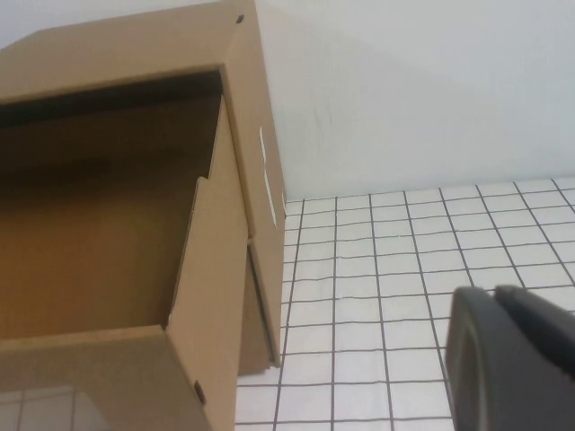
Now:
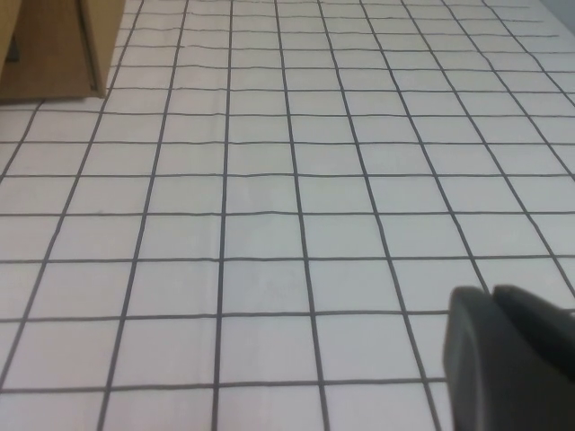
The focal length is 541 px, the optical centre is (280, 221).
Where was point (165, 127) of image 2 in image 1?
[335, 400]
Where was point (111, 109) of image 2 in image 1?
[287, 382]
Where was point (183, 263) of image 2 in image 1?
out of view
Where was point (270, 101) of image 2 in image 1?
[425, 360]
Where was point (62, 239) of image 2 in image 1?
out of view
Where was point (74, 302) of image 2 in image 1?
out of view
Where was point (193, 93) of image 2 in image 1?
[354, 356]
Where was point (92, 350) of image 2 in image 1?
out of view
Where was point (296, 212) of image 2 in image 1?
out of view
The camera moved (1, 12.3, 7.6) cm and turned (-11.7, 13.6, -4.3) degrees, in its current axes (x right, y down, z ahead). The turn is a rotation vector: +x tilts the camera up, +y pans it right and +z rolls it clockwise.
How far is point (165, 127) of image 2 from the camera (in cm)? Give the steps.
In image 1: (335, 400)
Lens distortion: small
Corrected for the turn = (335, 400) rotated by (11.7, -13.6, 4.3) degrees = (197, 283)
Disparity in y = 283 - 127 = 156 px
Pixels from centre = 283 - 221 = 62 px
Depth = (focal length × move down - pixels from centre × move ahead) / disparity = (541 × 12.3 - 62 × 7.6) / 156 = (6654.3 - 471.2) / 156 = 6183.1 / 156 = 39.6 cm
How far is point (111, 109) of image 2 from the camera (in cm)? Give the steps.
In image 1: (287, 382)
Lens distortion: small
Corrected for the turn = (287, 382) rotated by (11.7, -13.6, 4.3) degrees = (150, 265)
Disparity in y = 265 - 109 = 156 px
Pixels from centre = 265 - 221 = 44 px
Depth = (focal length × move down - pixels from centre × move ahead) / disparity = (541 × 12.3 - 44 × 7.6) / 156 = (6654.3 - 334.4) / 156 = 6319.9 / 156 = 40.5 cm
